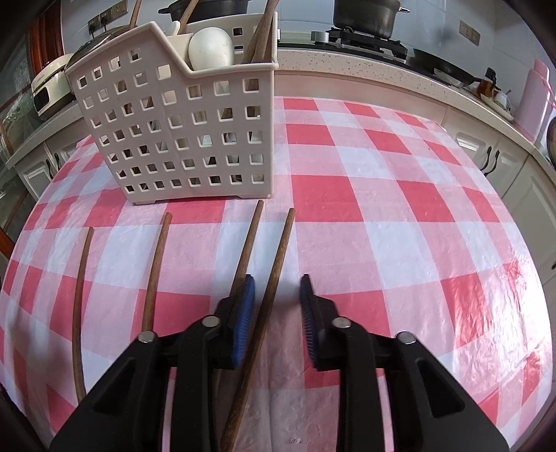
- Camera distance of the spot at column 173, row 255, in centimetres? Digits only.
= 14.4
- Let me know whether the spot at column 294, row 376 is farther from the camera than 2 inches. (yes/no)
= yes
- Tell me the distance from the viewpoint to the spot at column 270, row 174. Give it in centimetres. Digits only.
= 15.6
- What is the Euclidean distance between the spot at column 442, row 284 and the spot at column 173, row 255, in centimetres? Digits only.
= 20.8
